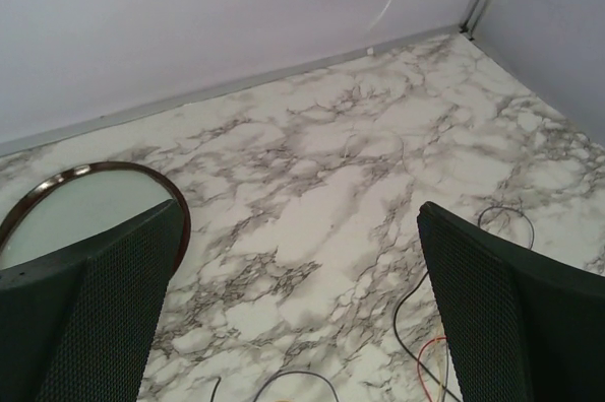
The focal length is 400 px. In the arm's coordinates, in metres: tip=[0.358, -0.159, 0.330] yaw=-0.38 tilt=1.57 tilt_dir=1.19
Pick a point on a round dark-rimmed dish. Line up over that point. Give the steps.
Round dark-rimmed dish: pixel (46, 188)
Where the gripper would land: (253, 382)
Error right in the picture ≈ -0.258 m
Error up in the picture ≈ 0.188 m
Picture right, in the arm's axes = (cos(yaw), sin(yaw)) = (cos(-0.38), sin(-0.38)) = (0.929, -0.371)
Picture up, in the arm's axes = (-sin(yaw), cos(yaw)) = (0.371, 0.929)
Move = error right × picture right + error up × picture up = -0.258 × (0.929, -0.371) + 0.188 × (0.371, 0.929) = (-0.170, 0.270) m
Goal = tip + move = (0.358, -0.159) + (-0.170, 0.270) = (0.188, 0.111) m
Distance to move = √((-0.170)² + 0.270²) = 0.319 m
Lined up already (within 0.02 m)? 0.319 ≥ 0.02, so no
